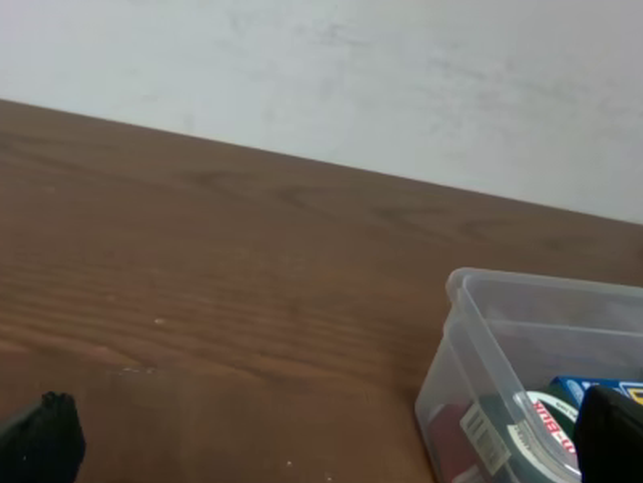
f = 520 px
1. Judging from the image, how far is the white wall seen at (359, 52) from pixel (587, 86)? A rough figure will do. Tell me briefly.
approx 27 cm
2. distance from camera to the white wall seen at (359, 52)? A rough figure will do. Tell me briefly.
Somewhere near 56 cm.
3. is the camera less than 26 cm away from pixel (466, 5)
nope
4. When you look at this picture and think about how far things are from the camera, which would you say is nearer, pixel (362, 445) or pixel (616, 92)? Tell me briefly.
Looks like pixel (362, 445).
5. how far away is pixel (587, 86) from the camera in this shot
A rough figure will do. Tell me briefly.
59 cm.
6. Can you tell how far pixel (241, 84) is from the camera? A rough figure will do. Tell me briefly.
57 cm.
